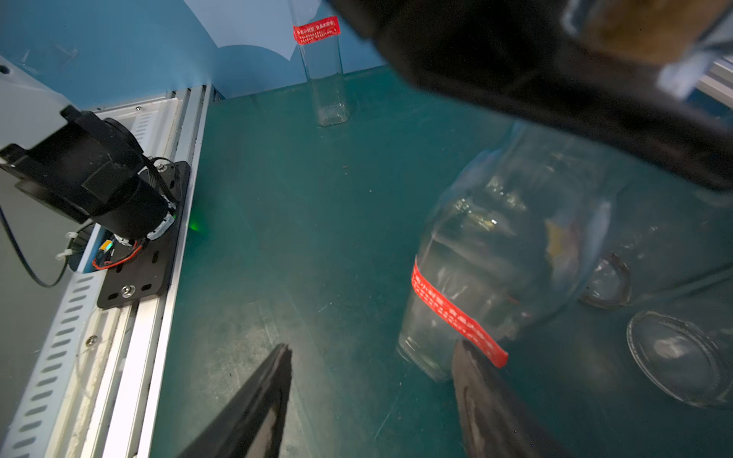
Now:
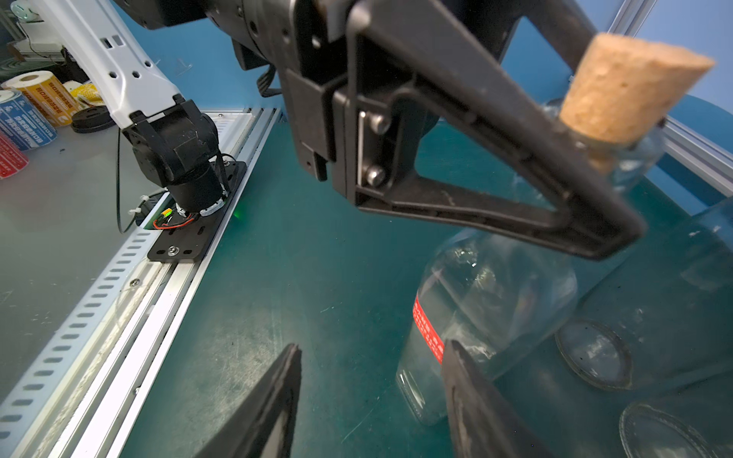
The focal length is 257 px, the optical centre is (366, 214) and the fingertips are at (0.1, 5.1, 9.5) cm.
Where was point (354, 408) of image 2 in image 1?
[379, 402]
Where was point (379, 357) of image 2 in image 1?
[392, 342]
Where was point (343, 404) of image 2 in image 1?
[367, 401]
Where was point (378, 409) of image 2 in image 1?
[403, 394]
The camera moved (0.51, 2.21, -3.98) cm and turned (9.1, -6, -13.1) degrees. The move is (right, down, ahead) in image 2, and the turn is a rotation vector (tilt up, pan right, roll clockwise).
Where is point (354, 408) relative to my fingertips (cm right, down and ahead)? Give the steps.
Same point in image 1: (379, 402)
Lens distortion: small
Without the rotation = (379, 402) rotated by (-9.1, 6, 13.1) degrees = (355, 475)
Parallax in y = 475 − 408 = 67 px
Pixels from centre = 475 − 214 = 261 px
Depth = (focal length × move down − pixels from centre × move ahead) ÷ parallax = (257 × 2.21 − 261 × (-3.98)) ÷ 67 = (567.97 − (-1038.78)) ÷ 67 = 1606.75 ÷ 67 = 24.0 cm
Right of the camera ≈ -1.2 cm
Down from the camera ≈ 16.9 cm
From the fingertips = (right, down, depth) − fingertips = (-1.2, 16.9, 24.0) − (0.1, 5.1, 9.5) = (-1.3, 11.8, 14.5) cm
Between the fingers? no
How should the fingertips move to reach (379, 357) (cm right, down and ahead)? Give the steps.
Same point in image 1: (392, 342)
Lens distortion: small
Without the rotation = (392, 342) rotated by (-9.1, 6, 13.1) degrees = (385, 406)
Parallax in y = 406 − 357 = 49 px
Pixels from centre = 406 − 214 = 192 px
Depth = (focal length × move down − pixels from centre × move ahead) ÷ parallax = (257 × 2.21 − 192 × (-3.98)) ÷ 49 = (567.97 − (-764.16)) ÷ 49 = 1332.13 ÷ 49 = 27.2 cm
Right of the camera ≈ 1.3 cm
Down from the camera ≈ 14.2 cm
From the fingertips = (right, down, depth) − fingertips = (1.3, 14.2, 27.2) − (0.1, 5.1, 9.5) = (1.2, 9.1, 17.7) cm
Between the fingers? no
